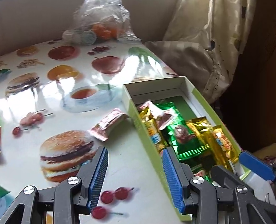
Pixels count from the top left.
### Give me the direct distance from the pink wrapped snack seen at [109, 124] to the box seen at [154, 84]. Answer in a sentence.
The actual distance between the pink wrapped snack seen at [109, 124] and the box seen at [154, 84] is close to 130mm.

### How far does the curtain seen at [207, 27] lie from the point of view of this shot? Answer in a sentence.
The curtain seen at [207, 27] has a depth from the camera of 542mm.

### Compute the depth of the spot at pixel [246, 120] in camera coordinates. Answer in a sentence.
The depth at the spot at pixel [246, 120] is 775mm.

### Which of the box seen at [154, 84] or the spot at pixel [176, 219] is the shorter distance from the camera? Answer in a sentence.
Comparing the box seen at [154, 84] with the spot at pixel [176, 219], the nearer to the camera is the spot at pixel [176, 219].

### Tell me which of the spot at pixel [163, 52] and the pink wrapped snack seen at [109, 124] sits nearer to the lens. Answer in a sentence.
Measured from the camera, the closer of the spot at pixel [163, 52] and the pink wrapped snack seen at [109, 124] is the pink wrapped snack seen at [109, 124].

### The spot at pixel [137, 58] — depth? Answer in a sentence.
In this image, the depth of the spot at pixel [137, 58] is roughly 408mm.

### How far away from the viewer does the spot at pixel [200, 10] sit? Answer in a sentence.
From the lens, the spot at pixel [200, 10] is about 552mm away.

### Distance from camera to the spot at pixel [201, 167]: does it exceed 100mm? Reply YES or NO.
YES.

